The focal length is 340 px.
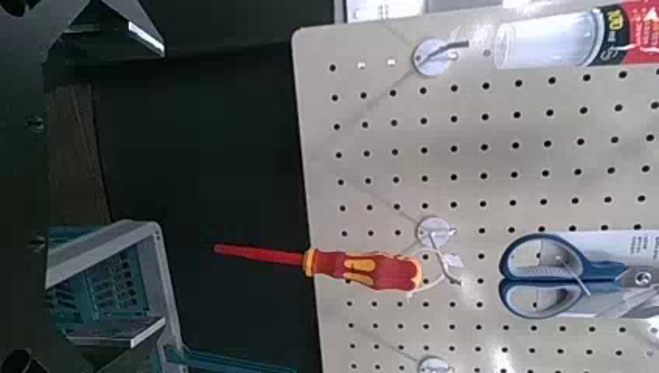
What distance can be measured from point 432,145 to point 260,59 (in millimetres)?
200

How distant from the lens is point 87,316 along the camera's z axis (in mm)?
308

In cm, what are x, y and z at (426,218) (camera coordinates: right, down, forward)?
(10.0, 2.9, 35.5)

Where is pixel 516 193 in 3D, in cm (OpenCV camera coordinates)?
(18.5, 0.3, 33.5)

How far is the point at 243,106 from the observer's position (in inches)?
14.62

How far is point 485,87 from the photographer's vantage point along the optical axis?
318mm

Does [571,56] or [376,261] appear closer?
[571,56]

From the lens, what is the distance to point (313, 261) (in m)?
0.293

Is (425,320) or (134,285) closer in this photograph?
(134,285)

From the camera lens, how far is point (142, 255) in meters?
0.287

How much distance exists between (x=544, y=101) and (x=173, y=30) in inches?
15.45

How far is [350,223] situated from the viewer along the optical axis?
36.8cm

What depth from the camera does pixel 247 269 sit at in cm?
41.9

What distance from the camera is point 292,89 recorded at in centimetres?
35.7

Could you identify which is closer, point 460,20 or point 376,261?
point 376,261

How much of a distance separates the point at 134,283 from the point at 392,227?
252 millimetres

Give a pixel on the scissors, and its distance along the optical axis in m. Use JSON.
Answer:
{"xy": [575, 277], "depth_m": 0.255}

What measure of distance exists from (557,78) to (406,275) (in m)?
0.228
